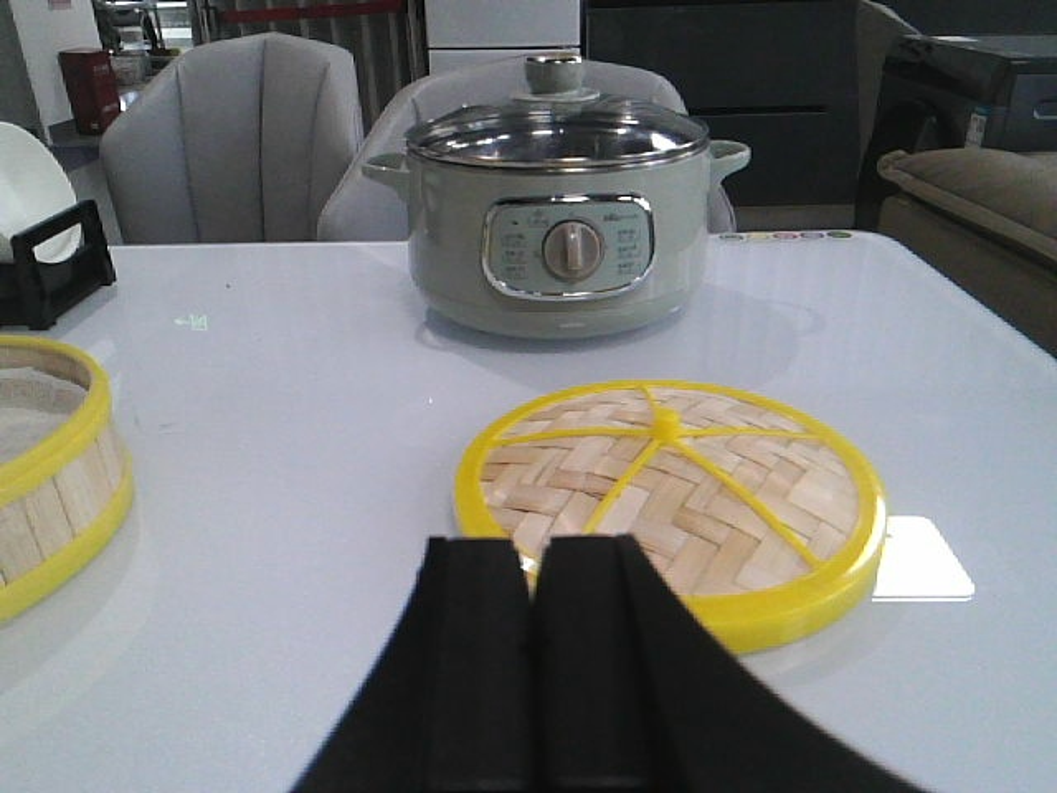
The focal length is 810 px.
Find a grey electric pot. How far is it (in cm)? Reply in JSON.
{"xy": [562, 217], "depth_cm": 55.1}
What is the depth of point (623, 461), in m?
0.407
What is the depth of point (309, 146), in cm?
144.5
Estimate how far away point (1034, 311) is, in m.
1.225
